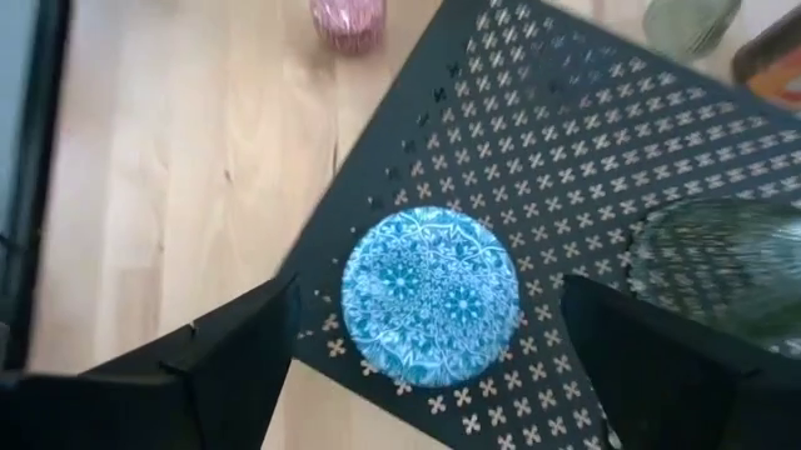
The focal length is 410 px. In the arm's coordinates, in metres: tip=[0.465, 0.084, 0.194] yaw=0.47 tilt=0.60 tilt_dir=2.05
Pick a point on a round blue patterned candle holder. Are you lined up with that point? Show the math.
Round blue patterned candle holder: at (429, 279)
Spot straight below the gripper: (430, 301)
Error right in the image ≈ 0.000 m
Error up in the image ≈ 0.008 m
Image right, in the arm's axes = (cos(yaw), sin(yaw)) = (cos(0.47), sin(0.47)) = (0.892, 0.453)
Image up, in the arm's axes = (-sin(yaw), cos(yaw)) = (-0.453, 0.892)
Move = error right × image right + error up × image up = 0.000 × (0.892, 0.453) + 0.008 × (-0.453, 0.892) = (-0.004, 0.007) m
Target = tip + move = (0.465, 0.084) + (-0.004, 0.007) = (0.461, 0.091) m
Distance to move = √((-0.004)² + 0.007²) = 0.008 m
Lined up (within 0.02 m)? 0.008 < 0.02, so yes
